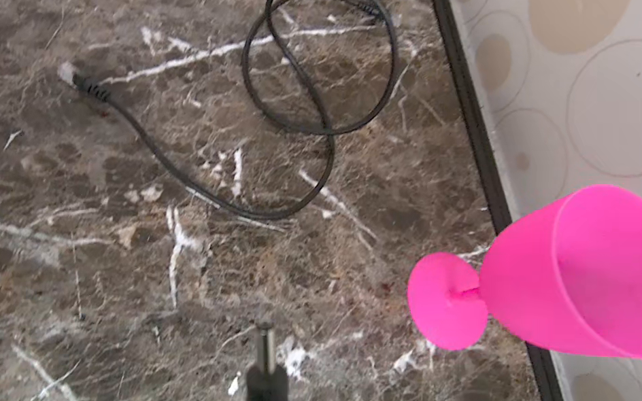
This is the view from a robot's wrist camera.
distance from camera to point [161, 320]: 322 millimeters
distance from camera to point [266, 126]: 392 millimeters
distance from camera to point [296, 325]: 354 millimeters
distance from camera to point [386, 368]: 369 millimeters
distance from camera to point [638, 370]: 411 millimeters
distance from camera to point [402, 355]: 376 millimeters
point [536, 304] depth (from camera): 259 millimeters
